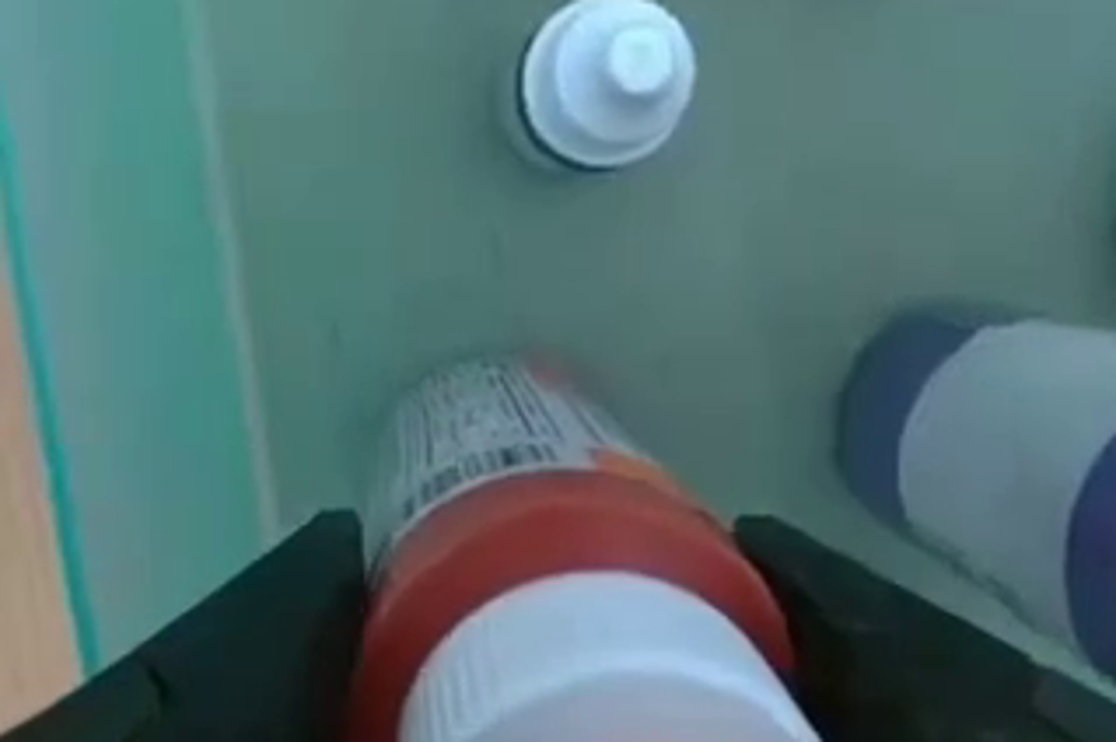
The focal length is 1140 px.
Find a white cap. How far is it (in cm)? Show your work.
Position in the image: (606, 75)
Opposite edges: (522, 67), (691, 95)
Size in pixels = √((691 - 522)² + (95 - 67)²) = 171 px
Actual size ≈ 1.7 cm
Depth = focal length × actual size / size in pixels = 1140 × 1.7 / 171 = 11.3 cm
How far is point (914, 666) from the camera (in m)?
0.077
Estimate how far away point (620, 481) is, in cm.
9.0
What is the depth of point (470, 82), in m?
0.152
